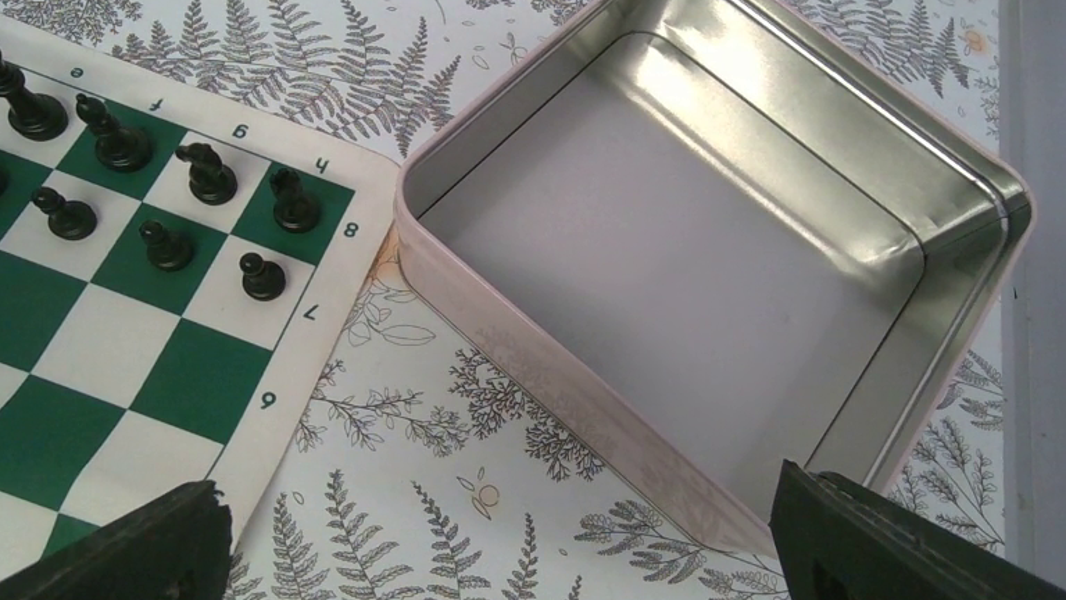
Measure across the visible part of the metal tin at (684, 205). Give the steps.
True size ≈ 18.6 cm
Endpoints: (523, 62), (926, 420)
Apparent size = √((926 − 523)² + (420 − 62)²) = 539 px
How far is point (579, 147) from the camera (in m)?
0.271
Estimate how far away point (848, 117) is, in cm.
25.7
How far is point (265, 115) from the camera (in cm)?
25.4
